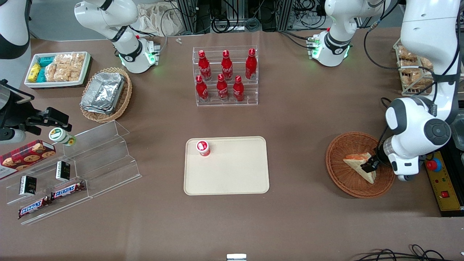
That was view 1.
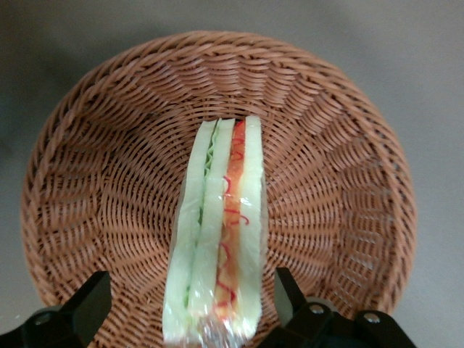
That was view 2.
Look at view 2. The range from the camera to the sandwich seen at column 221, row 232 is sixteen centimetres.
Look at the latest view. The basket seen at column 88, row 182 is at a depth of twenty-four centimetres.
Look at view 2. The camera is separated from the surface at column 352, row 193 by twenty-three centimetres.
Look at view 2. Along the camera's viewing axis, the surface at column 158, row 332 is twenty-five centimetres out.
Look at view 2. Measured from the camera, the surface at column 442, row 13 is twenty-three centimetres away.
